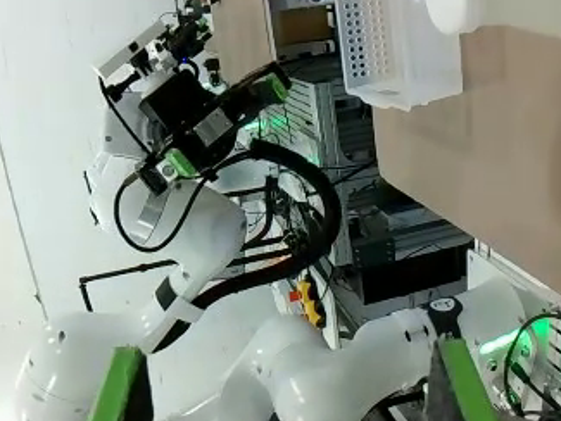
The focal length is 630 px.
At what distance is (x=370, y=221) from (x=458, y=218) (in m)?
1.45

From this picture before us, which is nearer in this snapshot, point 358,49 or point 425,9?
point 425,9

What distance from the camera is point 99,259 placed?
4388 millimetres

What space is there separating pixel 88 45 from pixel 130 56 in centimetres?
370.6

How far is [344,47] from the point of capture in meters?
0.83

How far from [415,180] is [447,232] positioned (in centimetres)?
148.7

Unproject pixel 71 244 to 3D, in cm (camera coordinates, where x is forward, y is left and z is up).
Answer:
(429.6, 149.5, -24.5)

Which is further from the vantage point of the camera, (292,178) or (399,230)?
(399,230)

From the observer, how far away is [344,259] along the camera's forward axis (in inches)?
78.35

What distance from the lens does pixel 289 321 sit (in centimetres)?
91.6

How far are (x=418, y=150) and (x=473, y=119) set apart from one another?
0.549 feet

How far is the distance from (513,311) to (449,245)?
4.836 feet

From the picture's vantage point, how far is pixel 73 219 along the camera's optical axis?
425.3 cm

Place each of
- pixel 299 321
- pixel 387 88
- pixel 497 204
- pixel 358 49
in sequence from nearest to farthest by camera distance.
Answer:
pixel 497 204
pixel 387 88
pixel 358 49
pixel 299 321

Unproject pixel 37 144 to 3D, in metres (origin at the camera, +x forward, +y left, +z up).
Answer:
(4.023, 1.661, 0.451)

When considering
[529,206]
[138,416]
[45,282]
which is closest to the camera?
[138,416]

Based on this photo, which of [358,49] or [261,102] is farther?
[358,49]

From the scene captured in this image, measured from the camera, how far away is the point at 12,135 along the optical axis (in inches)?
155.75

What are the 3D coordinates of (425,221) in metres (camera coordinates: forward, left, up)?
(2.237, -0.530, -0.042)

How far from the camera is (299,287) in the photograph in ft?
7.17

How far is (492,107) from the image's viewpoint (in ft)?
2.06

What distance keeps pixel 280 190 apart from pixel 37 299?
298.0cm

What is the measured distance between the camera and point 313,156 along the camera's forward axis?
1910 mm
